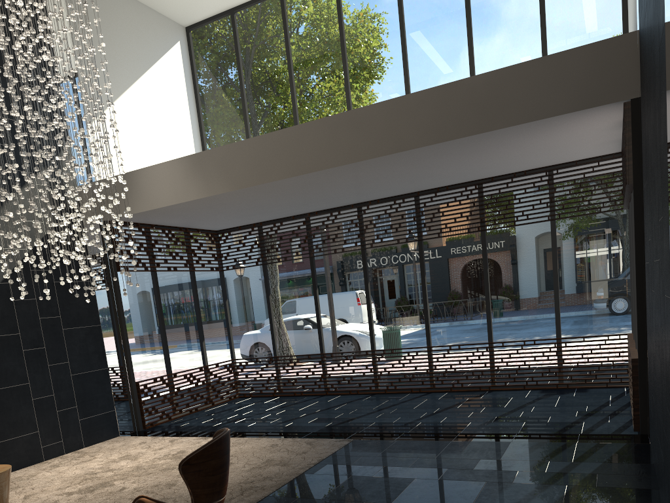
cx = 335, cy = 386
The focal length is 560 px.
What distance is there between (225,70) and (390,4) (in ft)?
9.00

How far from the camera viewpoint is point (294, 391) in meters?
9.22

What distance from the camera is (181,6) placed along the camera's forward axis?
8258 millimetres

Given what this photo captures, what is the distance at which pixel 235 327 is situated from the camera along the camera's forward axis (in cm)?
952

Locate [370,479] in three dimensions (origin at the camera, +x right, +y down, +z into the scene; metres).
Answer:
(0.29, 0.75, 4.57)

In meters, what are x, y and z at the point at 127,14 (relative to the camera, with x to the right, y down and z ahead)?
(-2.87, -5.15, 7.80)

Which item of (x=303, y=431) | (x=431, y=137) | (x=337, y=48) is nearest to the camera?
(x=431, y=137)

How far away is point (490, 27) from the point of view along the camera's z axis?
7.01 metres

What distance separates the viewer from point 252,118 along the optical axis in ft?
28.5

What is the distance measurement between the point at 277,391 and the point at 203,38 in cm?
564

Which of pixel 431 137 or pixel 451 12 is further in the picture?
pixel 451 12

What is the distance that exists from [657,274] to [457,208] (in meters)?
4.69

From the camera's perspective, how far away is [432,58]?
24.2 feet

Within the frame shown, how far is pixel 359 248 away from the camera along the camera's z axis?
327 inches

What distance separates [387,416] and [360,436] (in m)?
0.95

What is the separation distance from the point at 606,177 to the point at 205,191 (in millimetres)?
4728

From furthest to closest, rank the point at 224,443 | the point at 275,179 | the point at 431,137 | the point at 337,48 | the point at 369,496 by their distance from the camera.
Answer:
the point at 337,48 → the point at 275,179 → the point at 431,137 → the point at 369,496 → the point at 224,443

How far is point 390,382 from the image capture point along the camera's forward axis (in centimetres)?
838

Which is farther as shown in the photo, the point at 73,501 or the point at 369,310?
the point at 369,310

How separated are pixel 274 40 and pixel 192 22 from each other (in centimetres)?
151

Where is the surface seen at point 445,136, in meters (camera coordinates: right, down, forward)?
(1.03, -2.33, 5.26)

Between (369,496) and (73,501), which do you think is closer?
(369,496)

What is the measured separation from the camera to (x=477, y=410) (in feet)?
21.9
